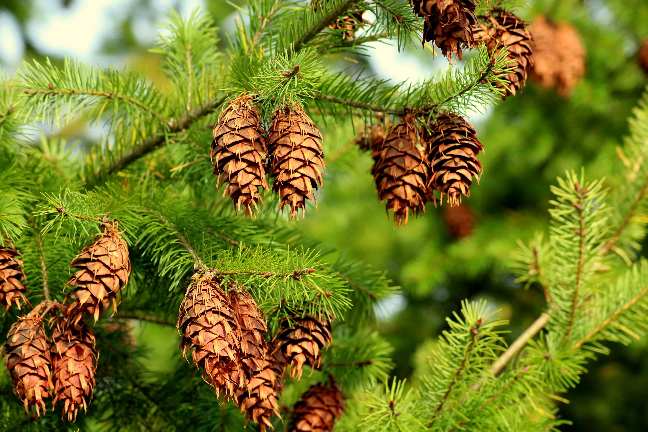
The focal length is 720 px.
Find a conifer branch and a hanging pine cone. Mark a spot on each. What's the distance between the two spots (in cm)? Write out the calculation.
Conifer branch: at (579, 259), depth: about 51.7 cm
Hanging pine cone: at (212, 335), depth: about 36.2 cm
Gap in the image plane: about 24.1 cm
Depth gap = 51.7 - 36.2 = 15.5 cm
Straight-line distance = sqrt(gap in the image plane^2 + depth gap^2) = sqrt(24.1^2 + 15.5^2) = 28.7 cm
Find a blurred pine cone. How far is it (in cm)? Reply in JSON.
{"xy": [512, 41], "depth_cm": 42.8}
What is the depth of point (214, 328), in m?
0.364
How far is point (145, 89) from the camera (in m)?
0.473
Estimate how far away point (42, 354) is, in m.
0.383
